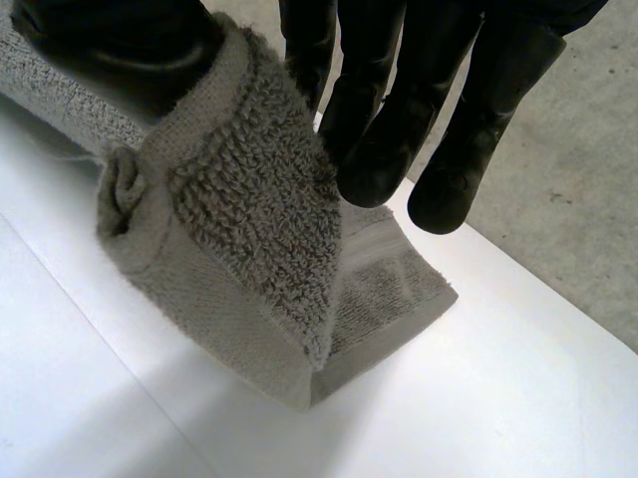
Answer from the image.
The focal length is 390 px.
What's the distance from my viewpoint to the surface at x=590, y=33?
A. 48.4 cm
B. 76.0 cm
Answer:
A. 48.4 cm
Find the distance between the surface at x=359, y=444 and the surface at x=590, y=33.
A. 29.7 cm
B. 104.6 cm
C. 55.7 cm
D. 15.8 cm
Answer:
C. 55.7 cm
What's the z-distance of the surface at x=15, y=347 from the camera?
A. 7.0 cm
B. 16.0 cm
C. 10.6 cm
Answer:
B. 16.0 cm
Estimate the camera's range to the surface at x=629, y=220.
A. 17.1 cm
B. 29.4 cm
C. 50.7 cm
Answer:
C. 50.7 cm
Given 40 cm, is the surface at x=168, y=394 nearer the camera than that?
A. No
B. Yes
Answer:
B. Yes
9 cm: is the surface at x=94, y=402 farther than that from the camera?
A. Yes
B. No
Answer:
A. Yes
